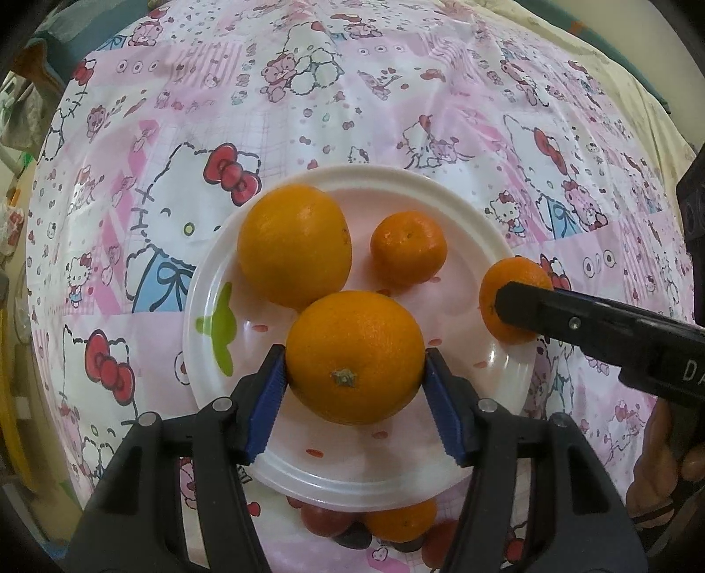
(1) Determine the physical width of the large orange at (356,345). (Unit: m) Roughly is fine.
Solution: 0.06 meters
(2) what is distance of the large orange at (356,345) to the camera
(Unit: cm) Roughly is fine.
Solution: 10 centimeters
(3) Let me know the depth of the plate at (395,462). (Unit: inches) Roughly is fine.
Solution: 5 inches
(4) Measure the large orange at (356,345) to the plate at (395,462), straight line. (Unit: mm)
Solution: 82 millimeters
